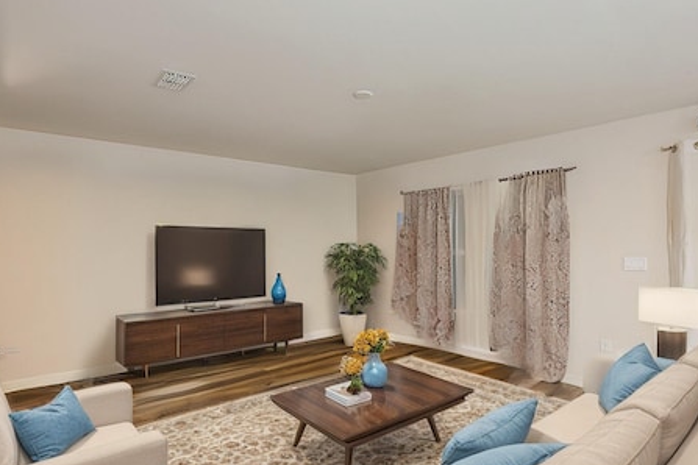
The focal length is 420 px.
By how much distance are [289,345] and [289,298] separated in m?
0.64

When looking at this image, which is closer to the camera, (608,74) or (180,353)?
(608,74)

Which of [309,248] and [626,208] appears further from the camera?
[309,248]

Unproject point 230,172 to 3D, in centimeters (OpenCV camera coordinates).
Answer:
(-151, -75, 523)

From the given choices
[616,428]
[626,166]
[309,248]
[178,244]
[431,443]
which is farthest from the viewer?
[309,248]

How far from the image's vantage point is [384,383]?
117 inches

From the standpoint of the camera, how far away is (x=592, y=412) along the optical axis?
2318 millimetres

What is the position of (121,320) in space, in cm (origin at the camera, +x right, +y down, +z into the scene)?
(-231, 89, 412)

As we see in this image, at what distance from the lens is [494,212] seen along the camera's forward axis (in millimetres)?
4868

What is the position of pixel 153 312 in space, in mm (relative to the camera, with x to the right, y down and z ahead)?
(-2182, 898, 4551)

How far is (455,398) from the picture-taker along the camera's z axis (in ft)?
9.05

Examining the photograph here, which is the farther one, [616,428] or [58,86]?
[58,86]

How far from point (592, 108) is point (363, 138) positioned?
2050mm

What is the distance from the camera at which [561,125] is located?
408 centimetres

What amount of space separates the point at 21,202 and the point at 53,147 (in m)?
0.62

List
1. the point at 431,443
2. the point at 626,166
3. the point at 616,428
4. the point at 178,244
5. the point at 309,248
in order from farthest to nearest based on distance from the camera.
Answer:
the point at 309,248, the point at 178,244, the point at 626,166, the point at 431,443, the point at 616,428

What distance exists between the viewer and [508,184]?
4754mm

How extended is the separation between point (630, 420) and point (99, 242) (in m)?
4.64

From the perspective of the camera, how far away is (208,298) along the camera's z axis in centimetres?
484

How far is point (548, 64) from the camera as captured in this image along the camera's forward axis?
2.71m

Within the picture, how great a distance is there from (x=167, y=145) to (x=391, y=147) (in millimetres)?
2501

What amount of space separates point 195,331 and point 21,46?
117 inches

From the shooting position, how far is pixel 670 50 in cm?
256
